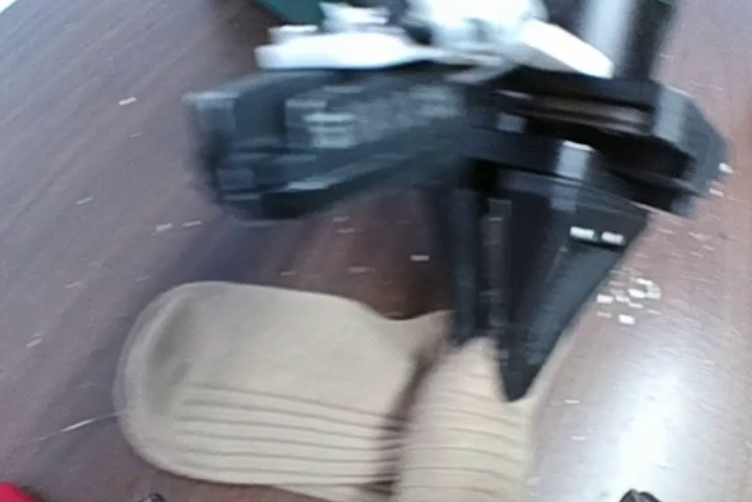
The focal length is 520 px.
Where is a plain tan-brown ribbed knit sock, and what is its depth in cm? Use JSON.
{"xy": [300, 391], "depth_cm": 18.6}
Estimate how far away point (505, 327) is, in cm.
15.0
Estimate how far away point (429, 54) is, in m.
0.088
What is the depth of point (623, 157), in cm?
12.7
